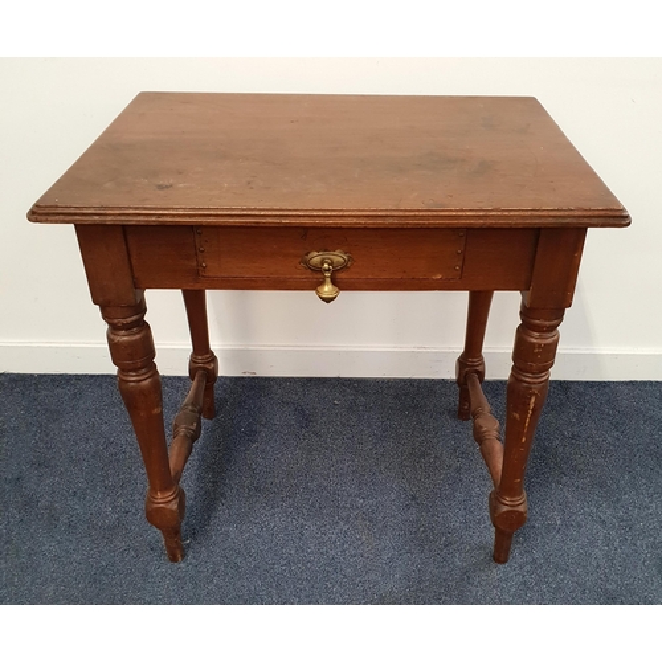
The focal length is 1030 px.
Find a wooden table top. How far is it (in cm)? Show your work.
Position in the image: (335, 167)
Opposite edges: (76, 162), (589, 167)
Size in pixels = sqrt((589 - 76)^2 + (167 - 162)^2) = 513 px
Actual size: about 69.4 cm
Distance from the camera = focal length * actual size / size in pixels = 1030 * 69.4 / 513 = 139.3 cm
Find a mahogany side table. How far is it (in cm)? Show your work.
Position in the image: (330, 241)
Opposite edges: (28, 215), (621, 225)
Size in pixels = sqrt((621 - 28)^2 + (225 - 215)^2) = 593 px
Actual size: about 78.7 cm
Distance from the camera = focal length * actual size / size in pixels = 1030 * 78.7 / 593 = 136.7 cm
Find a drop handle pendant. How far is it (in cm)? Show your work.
Position in the image: (327, 270)
Opposite edges: (326, 250), (327, 302)
Size in pixels = sqrt((327 - 326)^2 + (302 - 250)^2) = 52 px
Actual size: about 6.8 cm
Distance from the camera = focal length * actual size / size in pixels = 1030 * 6.8 / 52 = 134.7 cm
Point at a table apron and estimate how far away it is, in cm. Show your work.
Position in the image: (363, 245)
Opposite edges: (129, 253), (534, 257)
Size in pixels = sqrt((534 - 129)^2 + (257 - 253)^2) = 405 px
Actual size: about 53.1 cm
Distance from the camera = focal length * actual size / size in pixels = 1030 * 53.1 / 405 = 135.0 cm
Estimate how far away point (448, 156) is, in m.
1.425
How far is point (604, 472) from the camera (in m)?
1.846
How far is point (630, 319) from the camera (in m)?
2.024
